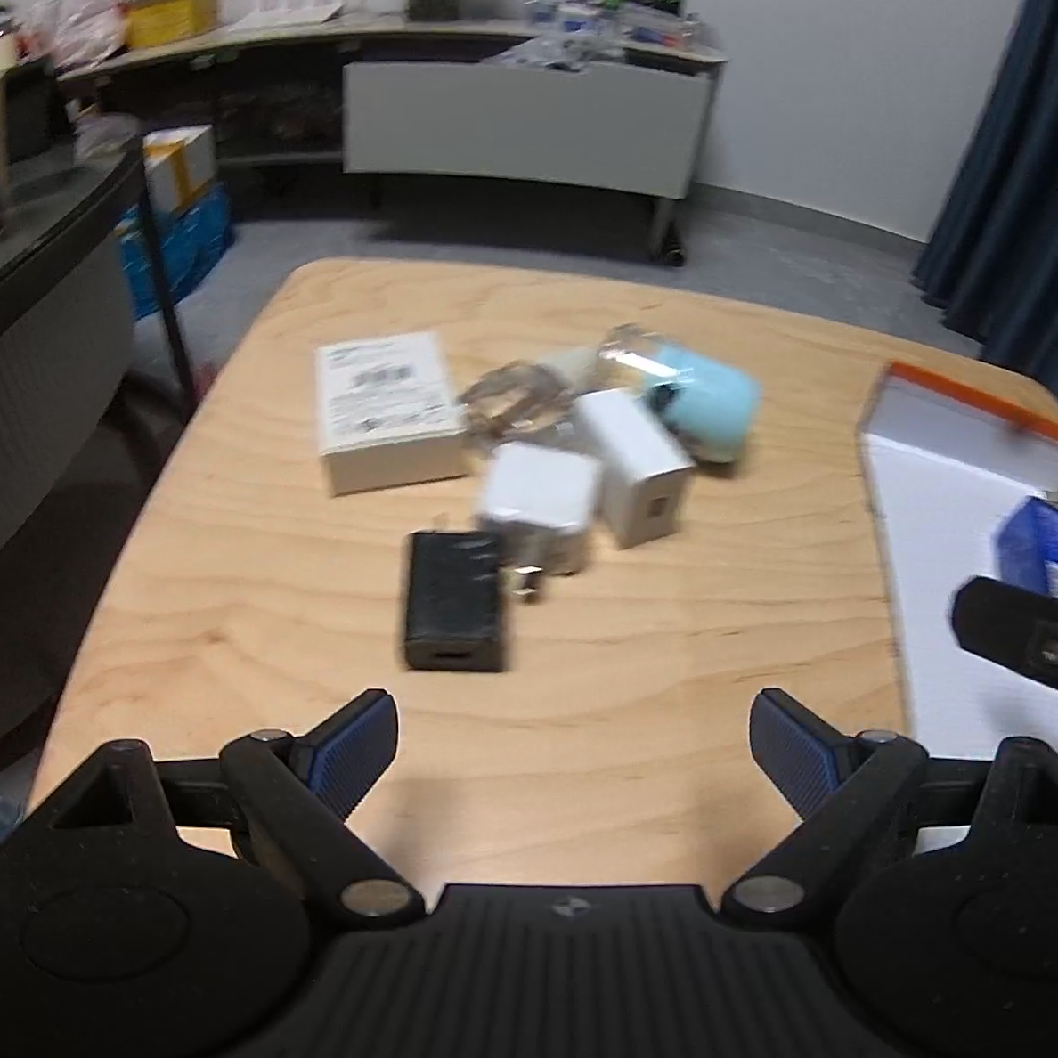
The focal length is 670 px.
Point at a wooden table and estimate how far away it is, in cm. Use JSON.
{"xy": [651, 669], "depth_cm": 23.5}
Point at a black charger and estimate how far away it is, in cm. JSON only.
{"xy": [453, 598], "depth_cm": 21.7}
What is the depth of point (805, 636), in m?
0.254
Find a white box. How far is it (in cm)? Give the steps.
Position in the image: (388, 408)
Edge pixels: (316, 422), (457, 402)
Span in pixels = sqrt((457 - 316)^2 + (422 - 402)^2) = 142 px
Physical span: about 5.9 cm
Depth = focal length * physical span / span in pixels = 670 * 5.9 / 142 = 27.8 cm
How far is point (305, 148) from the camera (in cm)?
105.7
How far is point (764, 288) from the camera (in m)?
1.283
